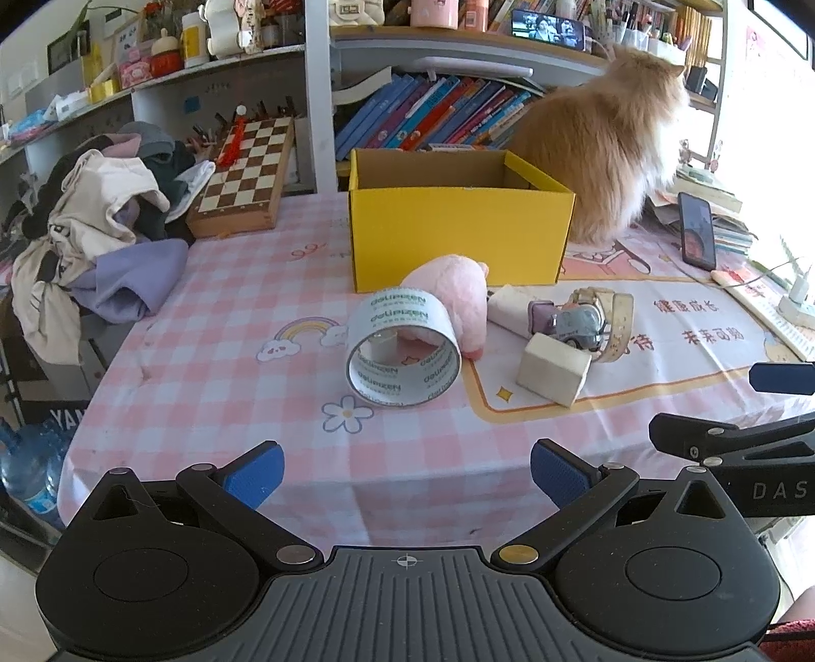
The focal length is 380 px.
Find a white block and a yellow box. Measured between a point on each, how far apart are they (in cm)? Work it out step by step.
White block: pixel (553, 368), depth ≈ 27.5 cm
Yellow box: pixel (459, 232), depth ≈ 36.7 cm
Gap across the image ≈ 14.5 cm
Depth gap = 36.7 - 27.5 = 9.2 cm
Total distance = √(gap across the image² + depth gap²) = √(14.5² + 9.2²) = 17.2 cm
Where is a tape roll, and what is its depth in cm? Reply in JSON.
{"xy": [404, 352], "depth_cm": 33.5}
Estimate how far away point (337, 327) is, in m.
0.36
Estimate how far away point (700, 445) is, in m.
0.12
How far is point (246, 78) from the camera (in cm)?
69.8
